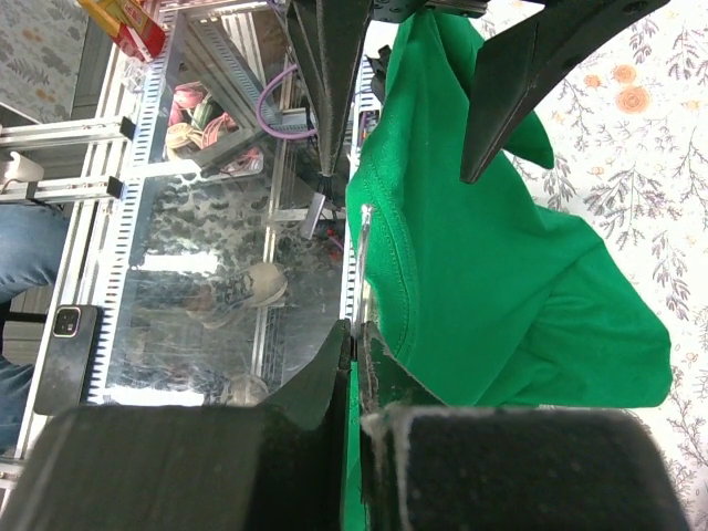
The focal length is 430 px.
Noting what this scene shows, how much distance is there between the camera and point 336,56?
0.17 meters

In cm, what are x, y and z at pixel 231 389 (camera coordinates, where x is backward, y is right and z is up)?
(-56.8, -16.6, -15.7)

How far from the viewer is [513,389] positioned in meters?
0.47

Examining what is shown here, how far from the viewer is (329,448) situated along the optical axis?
4.9cm

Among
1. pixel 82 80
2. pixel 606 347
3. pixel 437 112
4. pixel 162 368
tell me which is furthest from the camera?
pixel 82 80

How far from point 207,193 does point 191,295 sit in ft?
0.52

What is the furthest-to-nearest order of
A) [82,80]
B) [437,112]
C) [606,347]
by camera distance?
[82,80] > [606,347] > [437,112]

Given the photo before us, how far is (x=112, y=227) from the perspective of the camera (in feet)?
2.24

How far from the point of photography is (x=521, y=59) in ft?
0.64

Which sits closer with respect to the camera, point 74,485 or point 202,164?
point 74,485

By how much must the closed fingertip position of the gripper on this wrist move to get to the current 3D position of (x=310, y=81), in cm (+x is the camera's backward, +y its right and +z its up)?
(-5.8, -2.2, 10.9)

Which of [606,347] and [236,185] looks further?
[236,185]

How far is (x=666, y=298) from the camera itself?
1.585ft

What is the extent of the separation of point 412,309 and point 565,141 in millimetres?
459

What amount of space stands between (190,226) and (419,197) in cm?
48.9

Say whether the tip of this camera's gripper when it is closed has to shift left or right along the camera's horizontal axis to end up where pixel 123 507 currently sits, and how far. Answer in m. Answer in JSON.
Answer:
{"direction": "left", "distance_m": 0.016}

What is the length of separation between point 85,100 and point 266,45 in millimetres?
1709

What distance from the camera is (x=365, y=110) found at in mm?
633

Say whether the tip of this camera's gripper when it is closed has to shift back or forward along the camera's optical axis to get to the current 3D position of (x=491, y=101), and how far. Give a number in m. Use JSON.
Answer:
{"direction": "forward", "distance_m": 0.065}

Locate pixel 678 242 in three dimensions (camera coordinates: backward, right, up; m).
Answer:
(-0.494, 0.371, 0.032)

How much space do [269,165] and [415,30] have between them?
0.46 metres

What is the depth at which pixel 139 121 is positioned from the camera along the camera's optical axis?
2.382ft

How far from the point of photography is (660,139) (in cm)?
52.8

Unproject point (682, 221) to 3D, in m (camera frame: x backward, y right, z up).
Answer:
(-0.500, 0.378, 0.057)

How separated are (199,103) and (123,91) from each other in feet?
0.53

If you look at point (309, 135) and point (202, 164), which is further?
point (202, 164)

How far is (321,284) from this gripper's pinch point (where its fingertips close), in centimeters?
43.0
